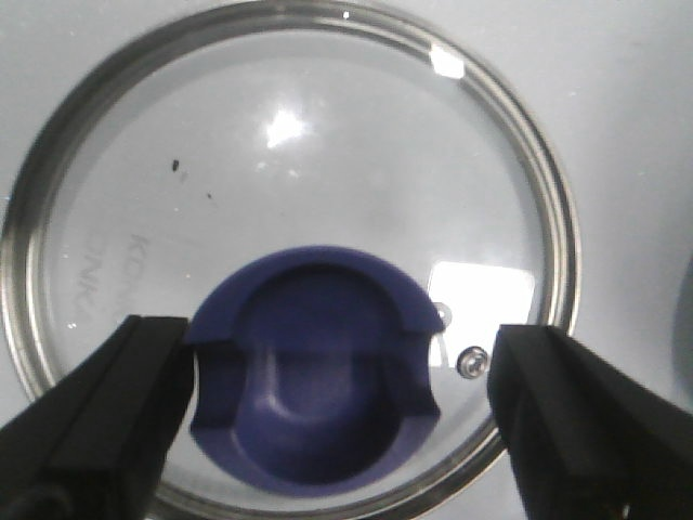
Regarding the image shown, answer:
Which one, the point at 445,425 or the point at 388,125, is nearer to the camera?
the point at 388,125

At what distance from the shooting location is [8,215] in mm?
152

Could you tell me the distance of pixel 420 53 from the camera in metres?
0.155

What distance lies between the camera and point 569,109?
16.5cm

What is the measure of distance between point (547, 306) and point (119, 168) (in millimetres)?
141

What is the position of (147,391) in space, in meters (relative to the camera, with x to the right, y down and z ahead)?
(-0.031, 0.024, 0.082)

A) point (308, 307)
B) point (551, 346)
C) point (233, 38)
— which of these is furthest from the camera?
point (233, 38)

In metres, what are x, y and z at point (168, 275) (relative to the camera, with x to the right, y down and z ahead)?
(-0.055, 0.012, 0.164)

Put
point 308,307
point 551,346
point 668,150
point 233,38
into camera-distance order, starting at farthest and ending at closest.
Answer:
point 668,150
point 233,38
point 308,307
point 551,346

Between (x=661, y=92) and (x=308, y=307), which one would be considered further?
(x=661, y=92)

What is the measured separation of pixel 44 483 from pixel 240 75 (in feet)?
0.379

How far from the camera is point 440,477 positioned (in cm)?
18.7

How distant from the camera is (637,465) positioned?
0.235 ft

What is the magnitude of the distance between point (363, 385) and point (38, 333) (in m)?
0.105

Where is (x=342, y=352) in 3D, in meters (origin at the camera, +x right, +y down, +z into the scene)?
(-0.001, 0.027, 0.125)

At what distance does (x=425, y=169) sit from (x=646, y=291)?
0.299ft

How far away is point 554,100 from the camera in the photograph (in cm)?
16.4

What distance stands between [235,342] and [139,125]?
0.075m

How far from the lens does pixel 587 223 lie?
17.6cm

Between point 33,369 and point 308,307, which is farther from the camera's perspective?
point 33,369

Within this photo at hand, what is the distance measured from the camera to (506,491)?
19.6 centimetres

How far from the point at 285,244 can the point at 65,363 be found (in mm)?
78

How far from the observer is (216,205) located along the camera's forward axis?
160mm
